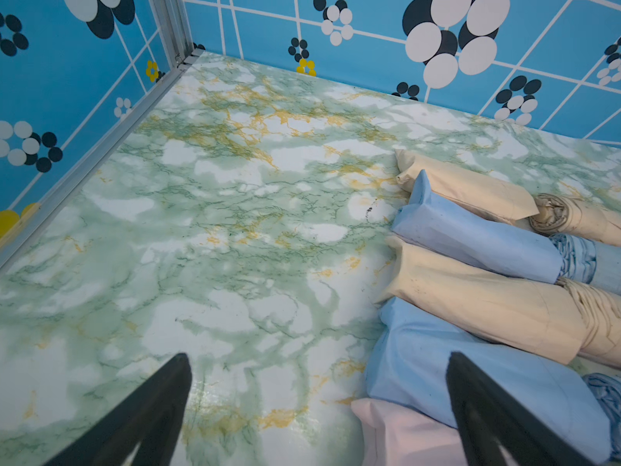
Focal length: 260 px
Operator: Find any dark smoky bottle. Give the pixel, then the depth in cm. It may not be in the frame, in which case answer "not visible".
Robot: not visible
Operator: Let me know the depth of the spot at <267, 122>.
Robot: 38.4 cm
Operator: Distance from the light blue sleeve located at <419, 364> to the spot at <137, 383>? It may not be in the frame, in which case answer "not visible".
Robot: 21.5 cm
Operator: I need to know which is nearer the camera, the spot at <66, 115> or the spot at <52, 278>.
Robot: the spot at <52, 278>
